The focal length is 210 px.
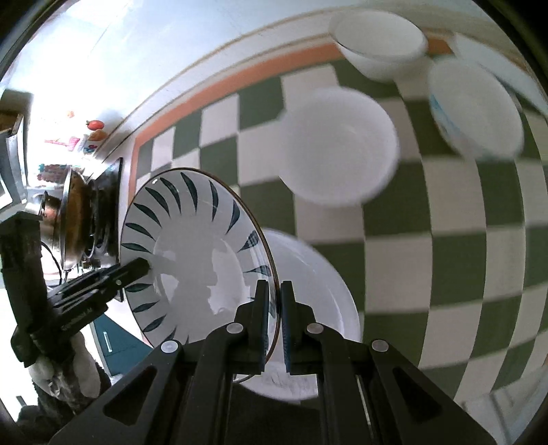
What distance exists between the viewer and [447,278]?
0.523 ft

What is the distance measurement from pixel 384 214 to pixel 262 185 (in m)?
0.145

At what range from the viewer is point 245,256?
13.8 centimetres

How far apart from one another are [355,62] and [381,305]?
27.1 centimetres

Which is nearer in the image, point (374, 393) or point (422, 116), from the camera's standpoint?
point (374, 393)

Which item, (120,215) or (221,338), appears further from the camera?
(120,215)

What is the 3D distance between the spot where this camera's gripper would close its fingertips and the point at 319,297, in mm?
68

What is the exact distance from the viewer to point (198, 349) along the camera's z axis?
0.066 meters

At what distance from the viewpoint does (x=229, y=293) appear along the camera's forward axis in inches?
5.98

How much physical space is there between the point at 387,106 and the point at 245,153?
190mm

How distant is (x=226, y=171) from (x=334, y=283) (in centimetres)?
20.3

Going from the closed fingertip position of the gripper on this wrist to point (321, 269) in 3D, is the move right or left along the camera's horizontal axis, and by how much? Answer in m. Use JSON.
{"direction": "right", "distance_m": 0.041}

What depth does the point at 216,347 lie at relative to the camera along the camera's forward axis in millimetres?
62

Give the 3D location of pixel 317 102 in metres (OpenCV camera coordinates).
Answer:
(0.047, -0.134, 0.184)

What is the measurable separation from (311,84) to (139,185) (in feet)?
1.288

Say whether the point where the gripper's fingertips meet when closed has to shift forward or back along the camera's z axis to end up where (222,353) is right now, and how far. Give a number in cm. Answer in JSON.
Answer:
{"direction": "back", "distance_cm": 7.0}

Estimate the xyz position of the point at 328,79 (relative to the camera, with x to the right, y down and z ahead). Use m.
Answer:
(0.073, -0.197, 0.212)

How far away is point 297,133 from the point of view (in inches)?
7.90

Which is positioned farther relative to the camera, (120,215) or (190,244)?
(120,215)

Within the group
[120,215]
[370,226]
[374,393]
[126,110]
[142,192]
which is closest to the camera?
[374,393]

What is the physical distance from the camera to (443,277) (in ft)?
0.530

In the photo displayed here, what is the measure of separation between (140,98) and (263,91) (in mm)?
304

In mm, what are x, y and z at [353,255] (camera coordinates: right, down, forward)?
(85, 25, 207)

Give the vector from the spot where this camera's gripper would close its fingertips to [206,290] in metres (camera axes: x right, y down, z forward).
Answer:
(-0.055, 0.012, 0.032)

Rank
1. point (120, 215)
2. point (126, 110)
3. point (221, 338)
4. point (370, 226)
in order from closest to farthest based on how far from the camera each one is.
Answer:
point (221, 338) → point (370, 226) → point (126, 110) → point (120, 215)

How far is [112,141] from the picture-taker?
0.448 metres

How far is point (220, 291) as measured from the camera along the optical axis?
0.155 metres
